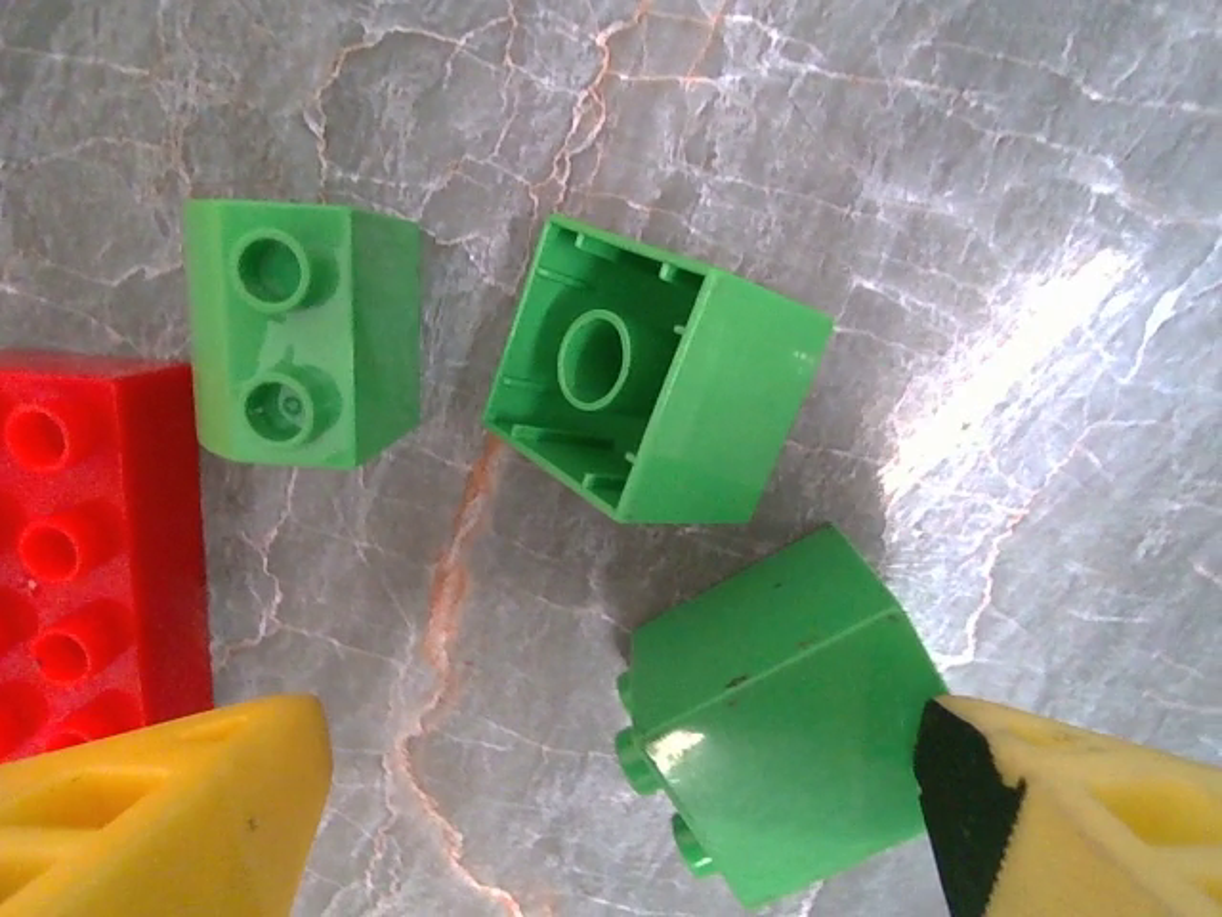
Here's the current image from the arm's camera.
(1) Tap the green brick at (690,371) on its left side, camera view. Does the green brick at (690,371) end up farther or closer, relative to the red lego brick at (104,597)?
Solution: Farther.
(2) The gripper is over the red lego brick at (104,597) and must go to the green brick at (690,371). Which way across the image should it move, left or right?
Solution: Right.
